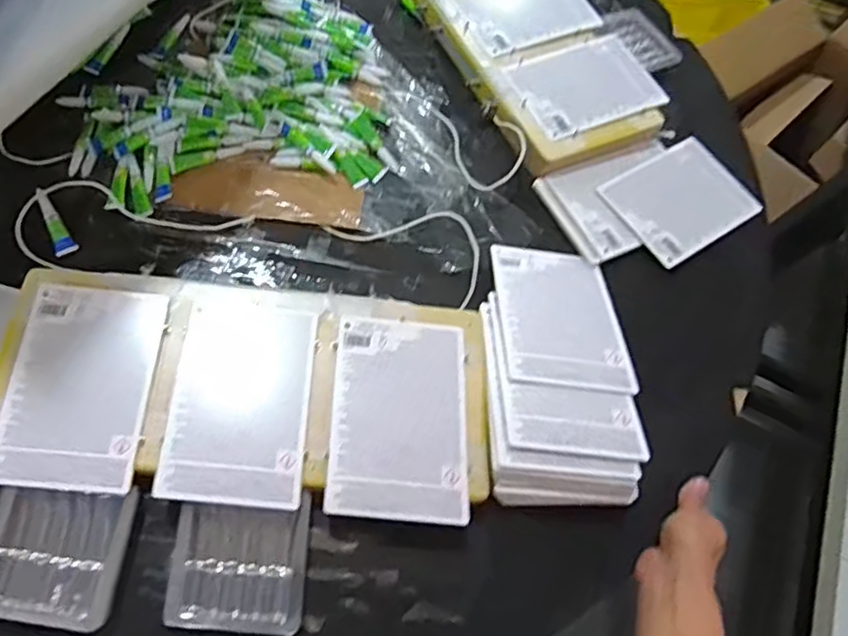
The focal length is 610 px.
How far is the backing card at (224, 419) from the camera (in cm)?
52.0
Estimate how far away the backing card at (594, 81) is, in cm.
71.7
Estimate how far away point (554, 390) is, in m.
0.54
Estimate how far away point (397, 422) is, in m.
0.52
